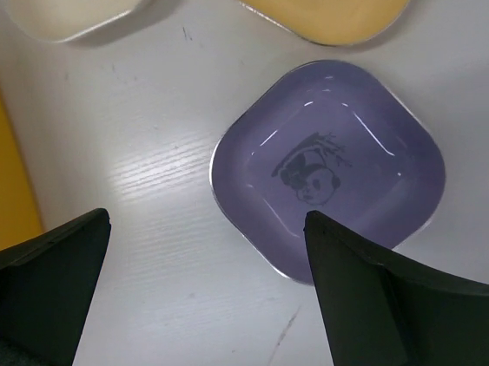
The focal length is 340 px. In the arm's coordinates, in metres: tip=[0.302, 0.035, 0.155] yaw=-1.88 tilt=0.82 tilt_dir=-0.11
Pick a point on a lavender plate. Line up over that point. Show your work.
Lavender plate: at (327, 143)
Spot straight below the gripper: (247, 186)
Error right in the image ≈ 0.062 m
Error up in the image ≈ 0.035 m
Image right, in the arm's axes = (cos(yaw), sin(yaw)) = (cos(-1.88), sin(-1.88)) = (-0.304, -0.953)
Image up, in the arm's axes = (-sin(yaw), cos(yaw)) = (0.953, -0.304)
Move = error right × image right + error up × image up = 0.062 × (-0.304, -0.953) + 0.035 × (0.953, -0.304) = (0.015, -0.070) m
Goal = tip + move = (0.302, 0.035) + (0.015, -0.070) = (0.317, -0.035) m
Distance to move = √(0.015² + (-0.070)²) = 0.072 m
Lined up before the move (within 0.02 m)? 0.072 ≥ 0.02, so no
